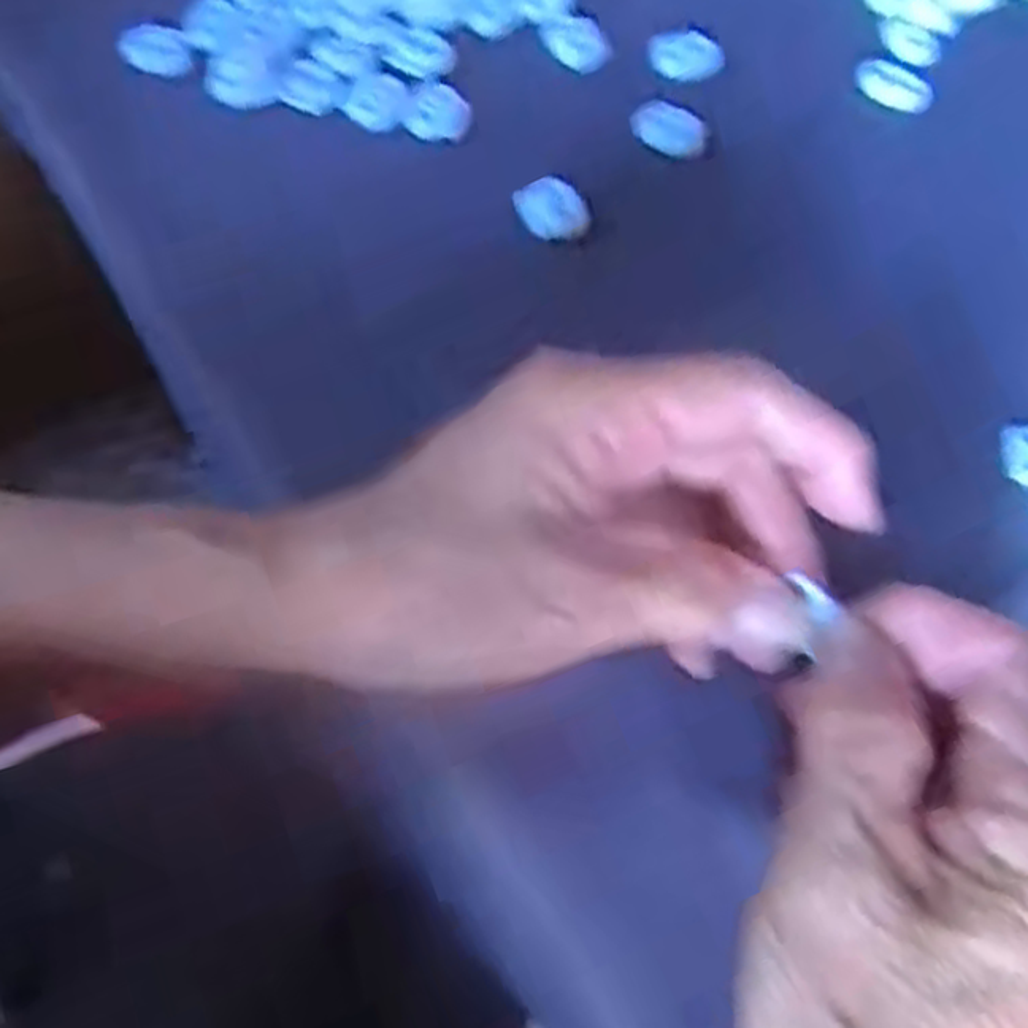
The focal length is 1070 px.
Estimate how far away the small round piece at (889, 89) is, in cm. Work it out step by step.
Edge pixels: (854, 71), (931, 102)
Actual size ~ 3.0 cm
Size in pixels = sqrt((931 - 854)**2 + (102 - 71)**2) = 83 px
Distance from the camera = focal length * actual size / size in pixels = 1070 * 3.0 / 83 = 38.7 cm
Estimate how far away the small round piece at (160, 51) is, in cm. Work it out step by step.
Edge pixels: (117, 42), (194, 60)
Actual size ~ 2.8 cm
Size in pixels = sqrt((194 - 117)**2 + (60 - 42)**2) = 79 px
Distance from the camera = focal length * actual size / size in pixels = 1070 * 2.8 / 79 = 37.9 cm
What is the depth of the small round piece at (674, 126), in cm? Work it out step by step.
Edge pixels: (631, 115), (707, 147)
Actual size ~ 2.9 cm
Size in pixels = sqrt((707 - 631)**2 + (147 - 115)**2) = 82 px
Distance from the camera = focal length * actual size / size in pixels = 1070 * 2.9 / 82 = 37.8 cm
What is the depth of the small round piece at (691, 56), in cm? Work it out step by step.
Edge pixels: (648, 56), (724, 56)
Actual size ~ 2.8 cm
Size in pixels = 724 - 648 = 76 px
Distance from the camera = focal length * actual size / size in pixels = 1070 * 2.8 / 76 = 39.4 cm
